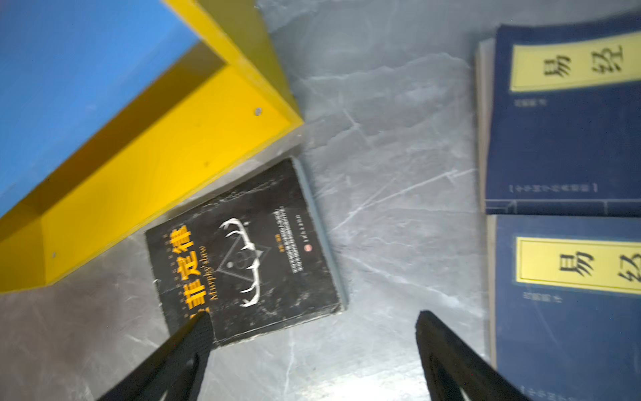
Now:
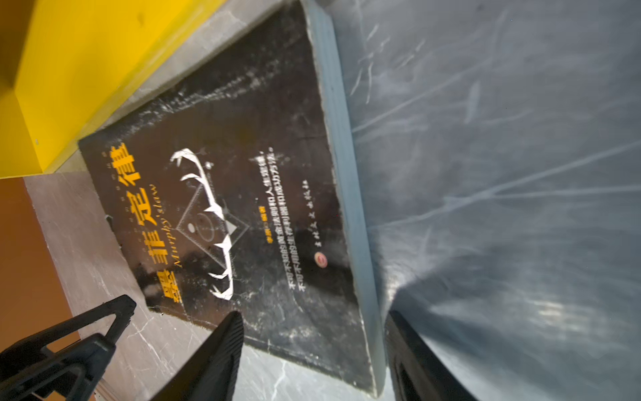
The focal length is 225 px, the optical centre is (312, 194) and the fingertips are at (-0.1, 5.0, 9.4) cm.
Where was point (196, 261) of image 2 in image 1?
[231, 287]
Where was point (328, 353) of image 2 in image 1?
[317, 300]
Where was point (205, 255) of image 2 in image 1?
[238, 279]
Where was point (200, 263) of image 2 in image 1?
[234, 287]
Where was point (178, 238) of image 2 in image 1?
[218, 277]
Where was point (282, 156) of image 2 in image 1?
[287, 208]
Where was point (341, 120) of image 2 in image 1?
[308, 191]
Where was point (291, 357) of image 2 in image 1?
[298, 319]
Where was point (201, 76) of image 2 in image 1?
[246, 184]
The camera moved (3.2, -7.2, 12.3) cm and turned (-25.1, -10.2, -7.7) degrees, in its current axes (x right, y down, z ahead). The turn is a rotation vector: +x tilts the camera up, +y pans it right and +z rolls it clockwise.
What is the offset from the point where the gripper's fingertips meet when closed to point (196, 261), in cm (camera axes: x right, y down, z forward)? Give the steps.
In image 1: (231, 287)
Lens distortion: small
Without the rotation = (231, 287) rotated by (25.1, 10.2, 7.7) degrees = (274, 174)
Disparity in y = 174 - 261 = -87 px
Pixels from centre = 174 - 194 = -20 px
Depth = (focal length * move down - pixels from centre * move ahead) / disparity = (225 * (-7.2) - (-20) * 12.3) / (-87) = (-1620 - (-246)) / (-87) = -1374 / (-87) = 15.8 cm
Right of the camera ~ -8.2 cm
Down from the camera ~ 4.4 cm
Offset = (right, down, depth) - fingertips = (-8.2, 4.4, 15.8) - (-0.1, 5.0, 9.4) = (-8.1, -0.6, 6.4) cm
Would the fingertips close on that exact spot? no
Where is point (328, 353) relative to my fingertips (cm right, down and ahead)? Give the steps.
In image 1: (317, 300)
Lens distortion: small
Without the rotation = (317, 300) rotated by (25.1, 10.2, 7.7) degrees = (349, 198)
Disparity in y = 198 - 353 = -155 px
Pixels from centre = 198 - 194 = 4 px
Depth = (focal length * move down - pixels from centre * move ahead) / disparity = (225 * (-7.2) - 4 * 12.3) / (-155) = (-1620 - 49.2) / (-155) = -1669.2 / (-155) = 10.8 cm
Right of the camera ~ 0.7 cm
Down from the camera ~ 7.1 cm
Offset = (right, down, depth) - fingertips = (0.7, 7.1, 10.8) - (-0.1, 5.0, 9.4) = (0.8, 2.1, 1.4) cm
Would the fingertips close on that exact spot? no
